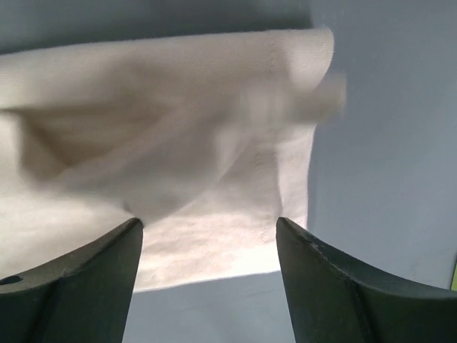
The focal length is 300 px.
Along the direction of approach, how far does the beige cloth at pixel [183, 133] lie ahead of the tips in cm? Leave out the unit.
2.0

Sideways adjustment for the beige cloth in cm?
left by 1.1

